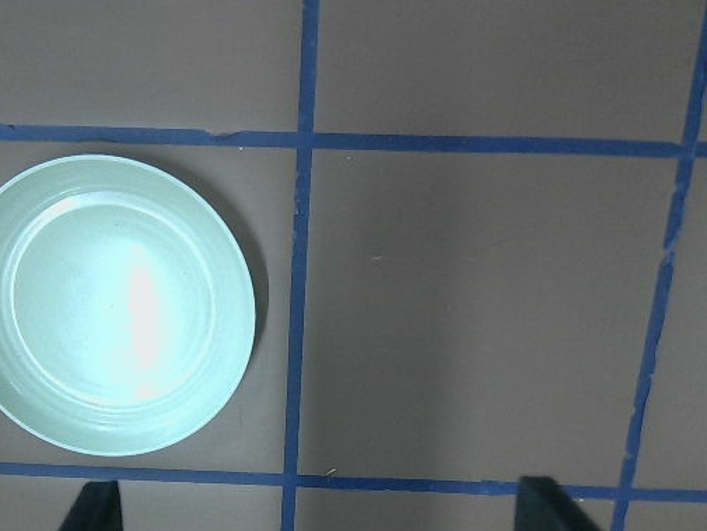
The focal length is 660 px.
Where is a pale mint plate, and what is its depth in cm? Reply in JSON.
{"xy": [105, 307], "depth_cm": 43.6}
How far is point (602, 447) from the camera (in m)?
0.46
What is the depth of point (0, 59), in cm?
40.8
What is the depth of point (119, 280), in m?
0.43
